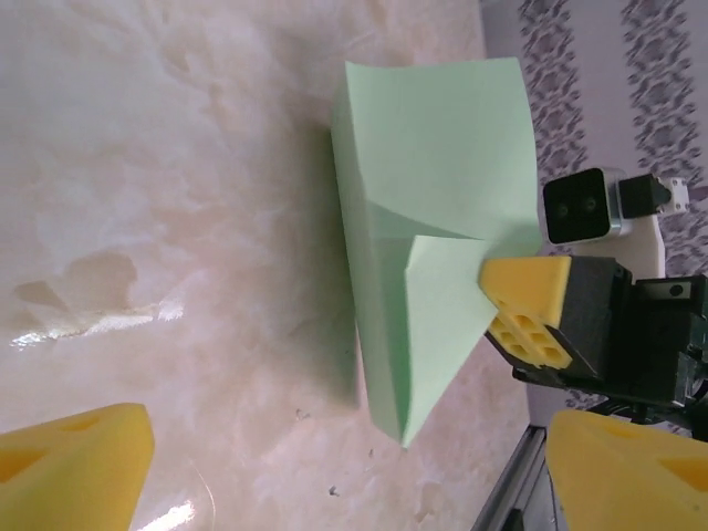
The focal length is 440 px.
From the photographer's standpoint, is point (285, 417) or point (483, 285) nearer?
point (483, 285)

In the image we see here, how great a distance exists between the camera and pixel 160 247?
0.581ft

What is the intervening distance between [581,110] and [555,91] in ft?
0.159

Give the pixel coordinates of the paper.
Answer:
(431, 211)

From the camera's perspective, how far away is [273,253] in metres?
0.231

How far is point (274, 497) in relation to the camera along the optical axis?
216 mm

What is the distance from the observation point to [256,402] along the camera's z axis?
0.695 ft

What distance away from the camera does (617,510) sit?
7.1cm

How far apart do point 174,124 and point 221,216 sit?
0.146ft

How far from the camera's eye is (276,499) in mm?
216

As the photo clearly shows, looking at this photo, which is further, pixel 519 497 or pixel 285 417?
pixel 519 497

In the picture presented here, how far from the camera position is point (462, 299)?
0.638ft

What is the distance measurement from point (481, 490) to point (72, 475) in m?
0.474

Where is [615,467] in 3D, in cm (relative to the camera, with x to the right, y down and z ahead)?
(4.5, 3.3, 7.2)

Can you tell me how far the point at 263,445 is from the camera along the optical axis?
0.213 meters

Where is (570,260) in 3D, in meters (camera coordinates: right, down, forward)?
(0.093, -0.004, 0.179)

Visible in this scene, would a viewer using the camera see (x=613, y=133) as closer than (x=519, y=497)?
No

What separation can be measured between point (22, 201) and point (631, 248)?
264 mm
